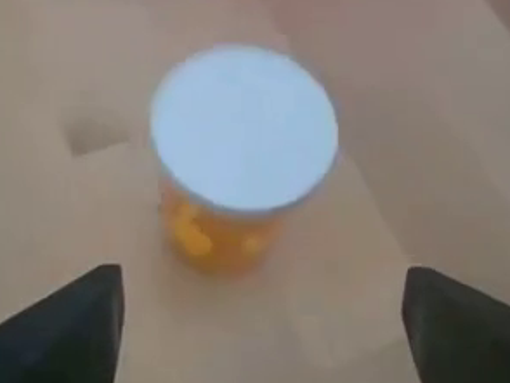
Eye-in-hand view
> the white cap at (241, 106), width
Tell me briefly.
It measures about 0.045 metres.
